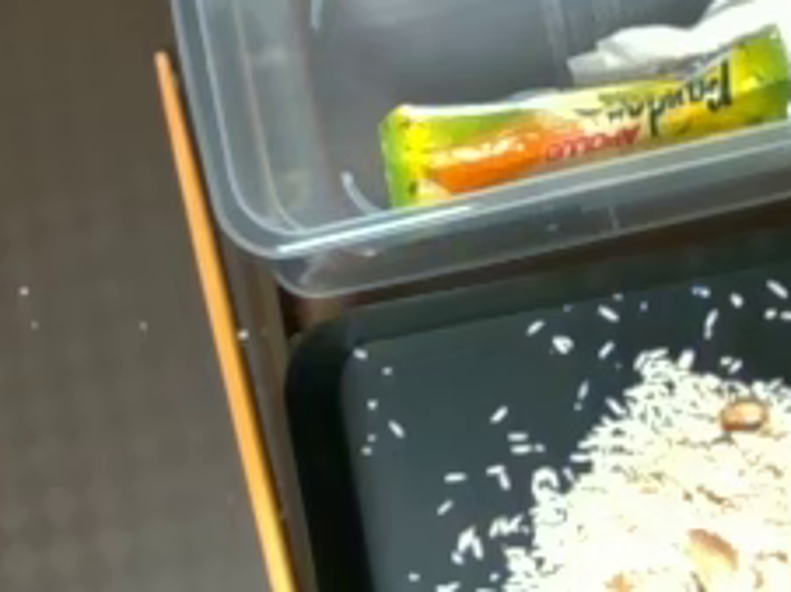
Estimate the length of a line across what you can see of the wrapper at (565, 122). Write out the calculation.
Real size ≈ 13.2 cm
Opposite edges: (386, 162), (789, 74)
Apparent size = √((789 - 386)² + (162 - 74)²) = 412 px
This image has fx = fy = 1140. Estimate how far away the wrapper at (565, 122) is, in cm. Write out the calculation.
Distance = focal length · real size / apparent size = 1140 · 13.2 / 412 = 36.5 cm
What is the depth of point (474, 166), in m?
0.371
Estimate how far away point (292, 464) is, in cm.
38.8
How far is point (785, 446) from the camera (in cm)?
37.1
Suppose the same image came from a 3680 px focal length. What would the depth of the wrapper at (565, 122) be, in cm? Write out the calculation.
Distance = focal length · real size / apparent size = 3680 · 13.2 / 412 = 117.9 cm
